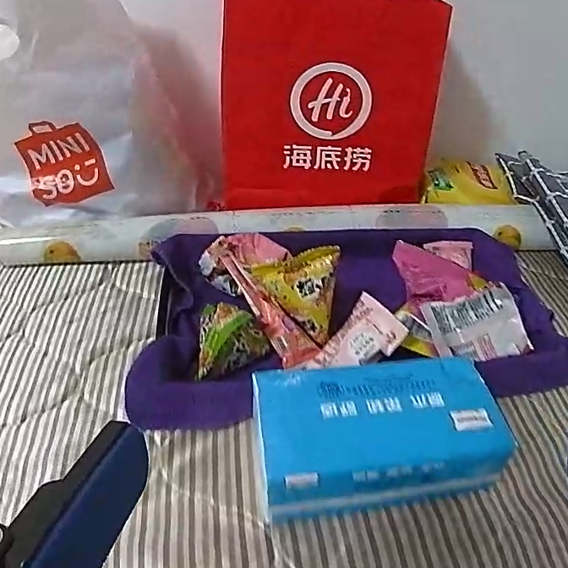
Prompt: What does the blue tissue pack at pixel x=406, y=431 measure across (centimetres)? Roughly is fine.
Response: Probably around 9 centimetres.

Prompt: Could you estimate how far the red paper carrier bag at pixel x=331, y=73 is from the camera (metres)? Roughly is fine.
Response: 0.49 metres from the camera.

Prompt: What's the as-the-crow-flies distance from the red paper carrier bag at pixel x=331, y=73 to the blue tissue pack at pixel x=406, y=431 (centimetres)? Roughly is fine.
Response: 36 centimetres

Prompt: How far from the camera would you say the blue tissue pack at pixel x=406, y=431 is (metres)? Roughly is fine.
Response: The camera is 0.30 metres from the blue tissue pack at pixel x=406, y=431.

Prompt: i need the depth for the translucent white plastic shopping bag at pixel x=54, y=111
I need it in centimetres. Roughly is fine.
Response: 41 centimetres.

